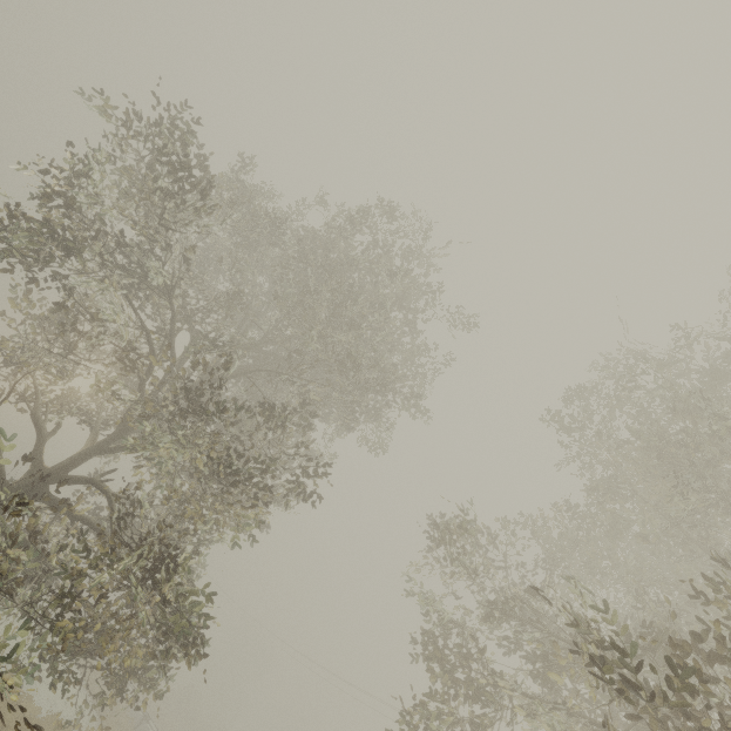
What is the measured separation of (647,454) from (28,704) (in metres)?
20.1

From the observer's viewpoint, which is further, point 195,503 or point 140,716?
point 140,716

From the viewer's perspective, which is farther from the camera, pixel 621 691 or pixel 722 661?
pixel 722 661

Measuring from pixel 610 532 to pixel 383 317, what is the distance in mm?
8862

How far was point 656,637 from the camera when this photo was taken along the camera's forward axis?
680cm

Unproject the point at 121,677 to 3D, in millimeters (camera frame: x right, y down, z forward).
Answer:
(-6220, 7935, 9447)

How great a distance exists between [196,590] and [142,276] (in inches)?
279

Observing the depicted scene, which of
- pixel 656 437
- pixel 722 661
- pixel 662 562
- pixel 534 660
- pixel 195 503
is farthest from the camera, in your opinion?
pixel 662 562

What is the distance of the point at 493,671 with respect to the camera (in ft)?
26.3

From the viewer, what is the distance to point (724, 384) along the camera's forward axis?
1064 cm

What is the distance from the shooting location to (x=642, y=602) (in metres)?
9.13

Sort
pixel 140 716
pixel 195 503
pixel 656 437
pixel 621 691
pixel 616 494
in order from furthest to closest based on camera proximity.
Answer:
pixel 140 716 > pixel 616 494 > pixel 656 437 > pixel 195 503 > pixel 621 691

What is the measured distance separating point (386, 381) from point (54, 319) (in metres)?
10.8

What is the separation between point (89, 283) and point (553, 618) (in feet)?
48.4

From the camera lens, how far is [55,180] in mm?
7377

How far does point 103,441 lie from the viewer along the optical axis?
32.4 feet

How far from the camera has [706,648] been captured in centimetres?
835

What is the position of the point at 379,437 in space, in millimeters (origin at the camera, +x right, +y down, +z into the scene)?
(535, 2840, 14888)

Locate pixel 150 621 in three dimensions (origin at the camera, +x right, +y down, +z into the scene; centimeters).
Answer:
(-412, 490, 712)

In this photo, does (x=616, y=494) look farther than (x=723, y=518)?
Yes
